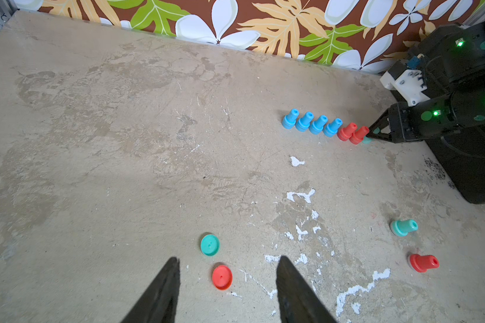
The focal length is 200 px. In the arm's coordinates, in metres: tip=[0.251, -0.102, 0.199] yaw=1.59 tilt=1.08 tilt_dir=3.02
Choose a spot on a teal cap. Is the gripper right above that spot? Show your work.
Teal cap: pixel (210, 241)
Spot straight below the gripper: (193, 287)
Error right in the picture ≈ 0.018 m
Error up in the picture ≈ 0.051 m
Picture right, in the arm's axes = (cos(yaw), sin(yaw)) = (cos(1.59), sin(1.59)) = (-0.019, 1.000)
Picture up, in the arm's axes = (-sin(yaw), cos(yaw)) = (-1.000, -0.019)
Move = error right · picture right + error up · picture up = 0.018 · (-0.019, 1.000) + 0.051 · (-1.000, -0.019) = (-0.051, 0.017) m
Goal = tip + move = (0.251, -0.102) + (-0.051, 0.017) = (0.200, -0.085) m
Distance to move = √((-0.051)² + 0.017²) = 0.054 m
Lined up (within 0.02 m)? 0.054 ≥ 0.02, so no
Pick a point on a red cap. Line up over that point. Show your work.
Red cap: pixel (222, 277)
Spot straight below the gripper: (193, 287)
Error right in the picture ≈ 0.036 m
Error up in the picture ≈ 0.011 m
Picture right, in the arm's axes = (cos(yaw), sin(yaw)) = (cos(1.59), sin(1.59)) = (-0.019, 1.000)
Picture up, in the arm's axes = (-sin(yaw), cos(yaw)) = (-1.000, -0.019)
Move = error right · picture right + error up · picture up = 0.036 · (-0.019, 1.000) + 0.011 · (-1.000, -0.019) = (-0.012, 0.036) m
Goal = tip + move = (0.251, -0.102) + (-0.012, 0.036) = (0.239, -0.066) m
Distance to move = √((-0.012)² + 0.036²) = 0.038 m
Already lined up (within 0.02 m)? 0.038 ≥ 0.02, so no
